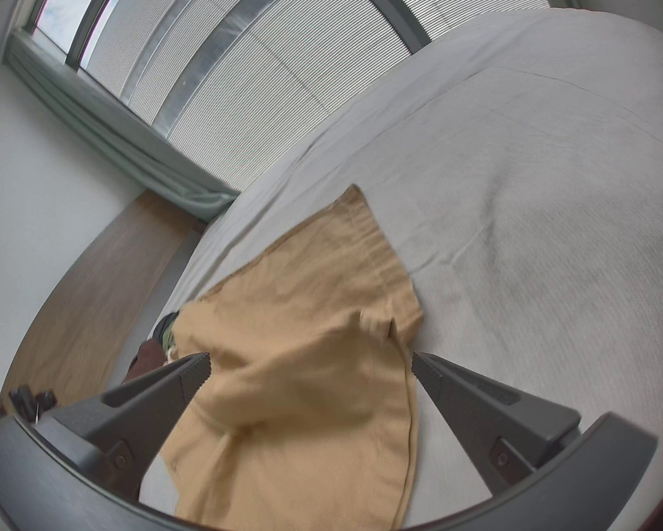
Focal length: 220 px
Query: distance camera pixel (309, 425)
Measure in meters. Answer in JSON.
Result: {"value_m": 0.136}
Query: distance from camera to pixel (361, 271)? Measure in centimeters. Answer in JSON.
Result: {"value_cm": 19.1}
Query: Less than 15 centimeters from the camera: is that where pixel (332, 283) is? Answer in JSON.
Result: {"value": false}
